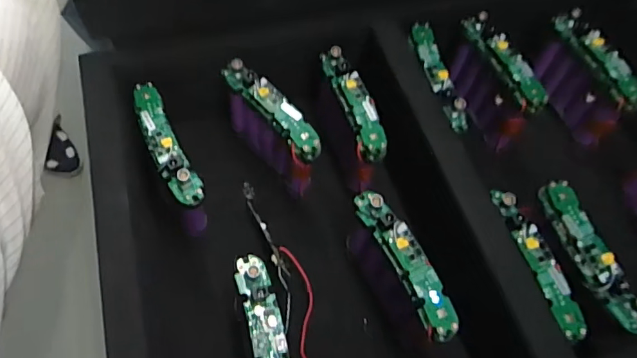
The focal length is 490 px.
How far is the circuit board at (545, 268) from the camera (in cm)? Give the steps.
Opposite edges: (503, 191), (583, 341)
Physical span ≈ 12.4 cm
Span in the image = √((583 − 503)² + (341 − 191)²) = 170 px
Distance from the camera = focal length × physical span ÷ span in the image = 490 × 12.4 ÷ 170 = 35.7 cm
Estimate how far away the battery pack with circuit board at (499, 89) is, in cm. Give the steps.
Opposite edges: (461, 22), (526, 119)
Physical span ≈ 11.7 cm
Span in the image = √((526 − 461)² + (119 − 22)²) = 117 px
Distance from the camera = focal length × physical span ÷ span in the image = 490 × 11.7 ÷ 117 = 49.0 cm
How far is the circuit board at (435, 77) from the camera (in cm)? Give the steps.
Opposite edges: (415, 23), (465, 132)
Physical span ≈ 10.9 cm
Span in the image = √((465 − 415)² + (132 − 23)²) = 120 px
Distance from the camera = focal length × physical span ÷ span in the image = 490 × 10.9 ÷ 120 = 44.5 cm
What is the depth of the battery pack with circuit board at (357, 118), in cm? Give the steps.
Opposite edges: (322, 51), (369, 186)
Physical span ≈ 13.4 cm
Span in the image = √((369 − 322)² + (186 − 51)²) = 143 px
Distance from the camera = focal length × physical span ÷ span in the image = 490 × 13.4 ÷ 143 = 45.9 cm
